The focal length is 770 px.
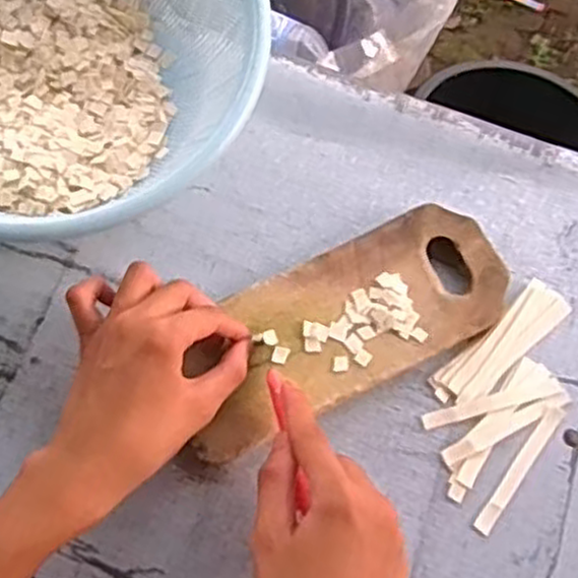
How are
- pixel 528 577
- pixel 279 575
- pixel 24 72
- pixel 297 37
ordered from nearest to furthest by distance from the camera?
pixel 279 575
pixel 528 577
pixel 24 72
pixel 297 37

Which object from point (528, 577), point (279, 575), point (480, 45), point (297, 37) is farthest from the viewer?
point (480, 45)

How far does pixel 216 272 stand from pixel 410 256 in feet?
0.428

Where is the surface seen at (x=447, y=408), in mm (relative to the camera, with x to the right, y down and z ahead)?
(100, 76, 512)

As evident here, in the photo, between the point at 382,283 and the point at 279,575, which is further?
the point at 382,283

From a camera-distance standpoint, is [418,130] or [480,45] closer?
[418,130]

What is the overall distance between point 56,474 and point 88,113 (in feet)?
0.843

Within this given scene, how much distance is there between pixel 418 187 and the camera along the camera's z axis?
558 millimetres

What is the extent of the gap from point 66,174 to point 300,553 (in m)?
0.277

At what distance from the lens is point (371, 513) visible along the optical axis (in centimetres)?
39.8

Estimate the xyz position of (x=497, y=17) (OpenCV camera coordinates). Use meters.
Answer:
(0.463, -0.607, 1.743)

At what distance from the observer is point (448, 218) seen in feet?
1.768

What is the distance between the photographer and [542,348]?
535 mm

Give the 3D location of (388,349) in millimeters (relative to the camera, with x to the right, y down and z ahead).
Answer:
(63, 39, 508)

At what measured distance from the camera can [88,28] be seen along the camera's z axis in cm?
54.8

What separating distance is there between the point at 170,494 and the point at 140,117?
257 millimetres

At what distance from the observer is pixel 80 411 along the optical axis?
42.2 centimetres

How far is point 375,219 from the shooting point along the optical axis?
54.9 cm

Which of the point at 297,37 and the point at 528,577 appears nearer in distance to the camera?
the point at 528,577

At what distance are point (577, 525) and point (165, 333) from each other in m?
0.282

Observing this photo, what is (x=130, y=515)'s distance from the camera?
47.3 centimetres

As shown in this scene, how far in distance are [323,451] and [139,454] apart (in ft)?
0.322

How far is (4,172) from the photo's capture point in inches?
19.22
